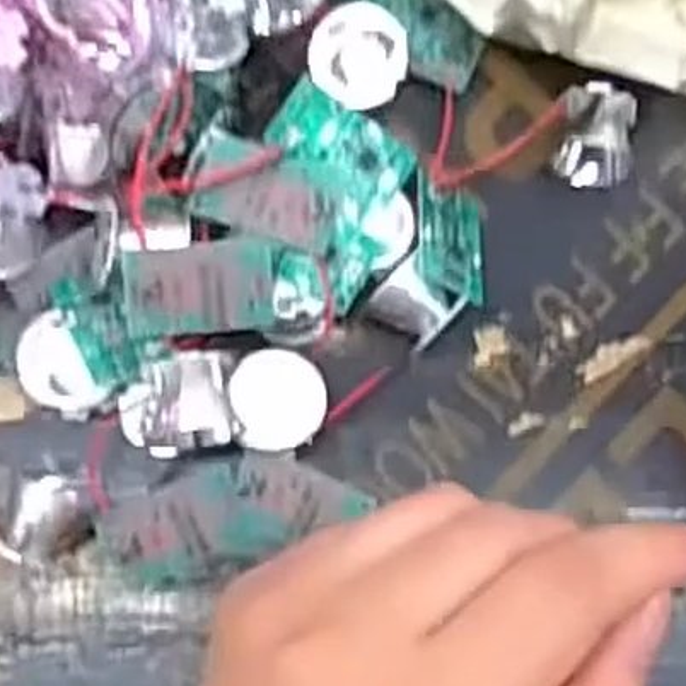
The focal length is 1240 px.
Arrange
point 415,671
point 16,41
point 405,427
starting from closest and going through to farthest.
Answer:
point 415,671 < point 16,41 < point 405,427

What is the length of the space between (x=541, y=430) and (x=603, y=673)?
3.62 inches

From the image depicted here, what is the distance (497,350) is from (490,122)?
0.196 feet

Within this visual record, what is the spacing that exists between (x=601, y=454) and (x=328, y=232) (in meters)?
0.09

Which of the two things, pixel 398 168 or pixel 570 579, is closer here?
pixel 570 579

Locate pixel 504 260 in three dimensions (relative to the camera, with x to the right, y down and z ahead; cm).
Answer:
(4.1, -2.1, 31.2)

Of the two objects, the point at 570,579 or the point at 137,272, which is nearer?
the point at 570,579

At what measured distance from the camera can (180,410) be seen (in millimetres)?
267

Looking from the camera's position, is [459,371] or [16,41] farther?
[459,371]

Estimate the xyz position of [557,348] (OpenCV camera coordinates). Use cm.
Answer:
(5.4, 0.1, 30.7)

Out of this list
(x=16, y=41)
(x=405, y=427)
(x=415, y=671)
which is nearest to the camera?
(x=415, y=671)

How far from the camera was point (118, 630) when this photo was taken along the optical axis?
0.29m

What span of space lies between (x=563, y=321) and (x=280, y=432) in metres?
0.08

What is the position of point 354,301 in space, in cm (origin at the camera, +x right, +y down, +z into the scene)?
(0.3, -1.0, 28.8)

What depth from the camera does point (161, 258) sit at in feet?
0.91

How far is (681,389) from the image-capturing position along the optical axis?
306 mm

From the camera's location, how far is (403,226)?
295mm

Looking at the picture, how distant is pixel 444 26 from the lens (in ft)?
1.04

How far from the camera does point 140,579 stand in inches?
11.33

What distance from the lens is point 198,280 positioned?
0.920ft

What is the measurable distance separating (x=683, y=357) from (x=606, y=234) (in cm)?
3.7

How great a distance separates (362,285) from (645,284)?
7.6 cm

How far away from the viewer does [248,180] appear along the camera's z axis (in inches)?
11.33
